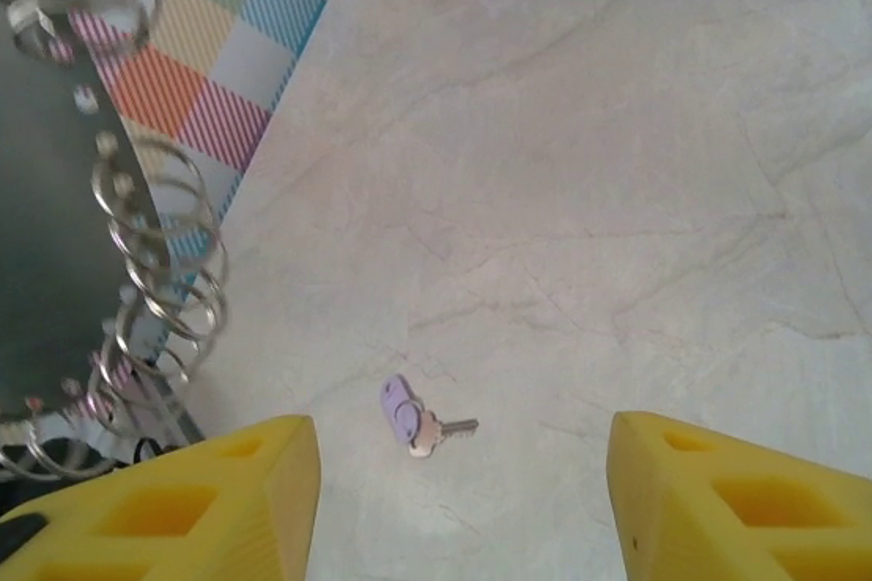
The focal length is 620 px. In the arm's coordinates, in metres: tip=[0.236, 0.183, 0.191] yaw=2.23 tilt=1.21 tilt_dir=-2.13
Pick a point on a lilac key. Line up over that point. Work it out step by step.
Lilac key: at (400, 405)
Where the gripper would land: (835, 549)
Offset right in the picture ≈ -0.215 m
Offset up in the picture ≈ 0.096 m
Picture right, in the arm's axes = (cos(yaw), sin(yaw)) = (cos(2.23), sin(2.23)) = (-0.612, 0.790)
Picture up, in the arm's axes = (-sin(yaw), cos(yaw)) = (-0.790, -0.612)
Move = offset right × picture right + offset up × picture up = -0.215 × (-0.612, 0.790) + 0.096 × (-0.790, -0.612) = (0.056, -0.229) m
New position = tip + move = (0.236, 0.183) + (0.056, -0.229) = (0.292, -0.046) m
Length of the move = √(0.056² + (-0.229)²) = 0.236 m
Already lined up (within 0.02 m)? 0.236 ≥ 0.02, so no
